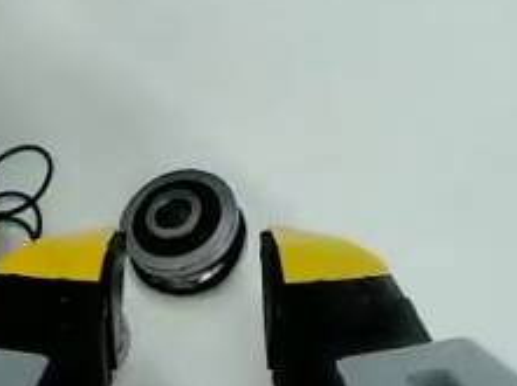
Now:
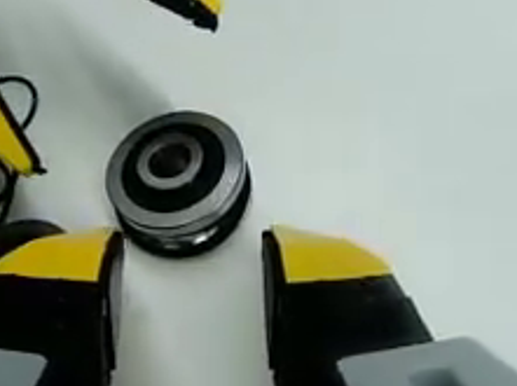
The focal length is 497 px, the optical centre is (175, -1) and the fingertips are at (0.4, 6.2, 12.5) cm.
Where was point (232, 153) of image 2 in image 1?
[227, 205]
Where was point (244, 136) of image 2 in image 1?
[236, 189]
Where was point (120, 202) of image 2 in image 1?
[131, 249]
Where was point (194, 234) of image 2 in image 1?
[198, 273]
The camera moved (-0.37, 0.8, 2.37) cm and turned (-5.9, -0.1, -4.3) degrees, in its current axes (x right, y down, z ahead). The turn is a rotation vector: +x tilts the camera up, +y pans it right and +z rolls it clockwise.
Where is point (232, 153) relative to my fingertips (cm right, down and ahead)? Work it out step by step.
In image 1: (227, 205)
Lens distortion: large, but it has little effect on this depth
With the camera's turn undone = (227, 205) rotated by (5.9, 0.1, 4.3) degrees = (213, 151)
Parallax in x = 213 − 232 = -19 px
Pixels from centre = 213 − 175 = 38 px
Depth = (focal length × move right − pixels from centre × move ahead) / parallax = (497 × (-0.37) − 38 × 2.37) / (-19) = (-183.89 − 90.06) / (-19) = -273.95 / (-19) = 14.4 cm
Right of the camera = (x − centre x) × depth / focal length = (232 − 175) × 14.4 / 497 = 1.7 cm
Down from the camera = (y − centre y) × depth / focal length = (153 − (-1)) × 14.4 / 497 = 4.5 cm
Offset = (right, down, depth) − fingertips = (1.7, 4.5, 14.4) − (0.4, 6.2, 12.5) = (1.3, -1.7, 1.9) cm
Is that point where the fingertips would close? no
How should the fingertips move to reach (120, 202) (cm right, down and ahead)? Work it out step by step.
In image 1: (131, 249)
Lens distortion: too large to triangulate
Depth ≈ 13.3 cm
Right of the camera ≈ -1.6 cm
Down from the camera ≈ 5.8 cm
Offset = (right, down, depth) − fingertips = (-1.6, 5.8, 13.3) − (0.4, 6.2, 12.5) = (-2.0, -0.4, 0.8) cm
Is that point where the fingertips would close? maybe
